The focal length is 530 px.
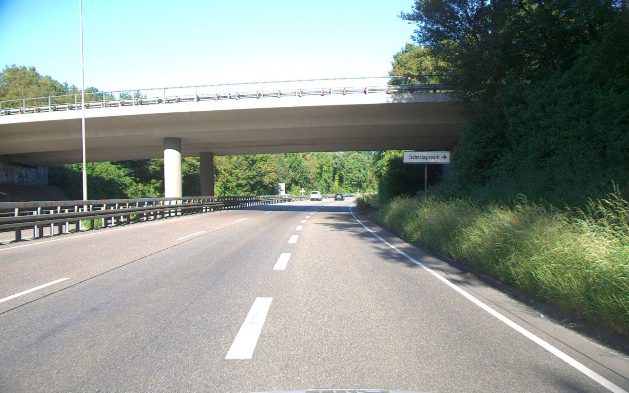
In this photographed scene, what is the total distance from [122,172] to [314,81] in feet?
153

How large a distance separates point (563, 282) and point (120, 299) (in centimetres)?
618

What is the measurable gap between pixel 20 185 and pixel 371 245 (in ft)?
163

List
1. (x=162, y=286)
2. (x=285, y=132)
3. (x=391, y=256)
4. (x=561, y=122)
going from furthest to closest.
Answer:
(x=285, y=132) → (x=561, y=122) → (x=391, y=256) → (x=162, y=286)

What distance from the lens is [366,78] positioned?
31.0 m

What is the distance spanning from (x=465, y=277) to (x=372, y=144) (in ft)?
111

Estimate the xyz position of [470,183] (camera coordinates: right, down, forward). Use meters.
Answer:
(7.00, -0.45, 24.49)

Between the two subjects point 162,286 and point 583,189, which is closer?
point 162,286

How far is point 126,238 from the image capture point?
1723 centimetres

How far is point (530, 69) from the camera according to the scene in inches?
907

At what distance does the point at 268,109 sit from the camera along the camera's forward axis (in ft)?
106

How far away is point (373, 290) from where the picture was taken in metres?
8.53

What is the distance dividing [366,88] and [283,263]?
2161 cm

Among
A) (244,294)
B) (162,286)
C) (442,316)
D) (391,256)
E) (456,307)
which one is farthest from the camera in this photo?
(391,256)

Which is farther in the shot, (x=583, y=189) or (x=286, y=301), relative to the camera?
(x=583, y=189)

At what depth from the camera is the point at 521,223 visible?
9597 mm

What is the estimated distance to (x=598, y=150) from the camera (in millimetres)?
14767

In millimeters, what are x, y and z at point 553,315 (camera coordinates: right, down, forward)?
(3152, 1572, 7116)

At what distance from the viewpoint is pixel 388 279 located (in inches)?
384

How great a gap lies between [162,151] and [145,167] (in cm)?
3338

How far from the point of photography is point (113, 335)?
18.9 feet

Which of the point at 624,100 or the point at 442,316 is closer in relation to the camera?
the point at 442,316

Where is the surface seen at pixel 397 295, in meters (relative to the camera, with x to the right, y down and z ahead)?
(1.23, 1.54, 8.36)
